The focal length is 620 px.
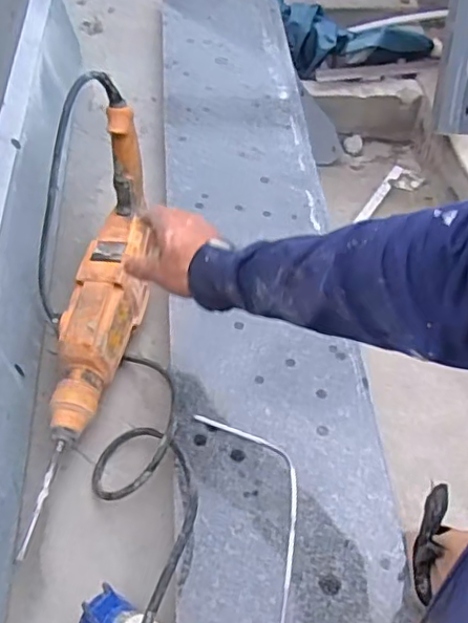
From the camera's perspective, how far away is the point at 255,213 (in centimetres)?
87.1

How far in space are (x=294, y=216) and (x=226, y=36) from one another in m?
0.519

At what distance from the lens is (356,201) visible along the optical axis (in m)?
2.064

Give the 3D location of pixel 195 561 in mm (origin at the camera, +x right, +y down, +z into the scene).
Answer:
(-36, 230, 565)

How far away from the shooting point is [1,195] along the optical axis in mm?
709

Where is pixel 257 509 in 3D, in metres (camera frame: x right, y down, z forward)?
(0.023, 0.193, 0.602)

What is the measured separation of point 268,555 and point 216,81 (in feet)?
2.650

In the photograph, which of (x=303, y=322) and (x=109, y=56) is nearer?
(x=303, y=322)

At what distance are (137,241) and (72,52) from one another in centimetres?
54.3

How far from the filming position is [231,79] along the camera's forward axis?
108.6cm

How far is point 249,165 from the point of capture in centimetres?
94.4

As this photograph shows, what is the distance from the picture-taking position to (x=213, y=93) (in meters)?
1.049

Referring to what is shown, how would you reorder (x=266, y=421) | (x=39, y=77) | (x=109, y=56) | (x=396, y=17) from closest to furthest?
(x=266, y=421) < (x=39, y=77) < (x=109, y=56) < (x=396, y=17)

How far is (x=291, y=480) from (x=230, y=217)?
0.394 meters

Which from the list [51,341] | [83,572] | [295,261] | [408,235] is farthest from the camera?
[51,341]

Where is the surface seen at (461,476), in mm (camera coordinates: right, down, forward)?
(527, 385, 1446)

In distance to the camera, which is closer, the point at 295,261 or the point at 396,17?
the point at 295,261

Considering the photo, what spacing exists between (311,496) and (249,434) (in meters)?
0.089

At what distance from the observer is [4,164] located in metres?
0.734

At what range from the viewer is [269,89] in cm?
107.0

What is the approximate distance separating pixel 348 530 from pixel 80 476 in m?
0.279

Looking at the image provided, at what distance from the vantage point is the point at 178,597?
54.1 cm

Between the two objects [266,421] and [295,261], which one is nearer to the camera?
[295,261]
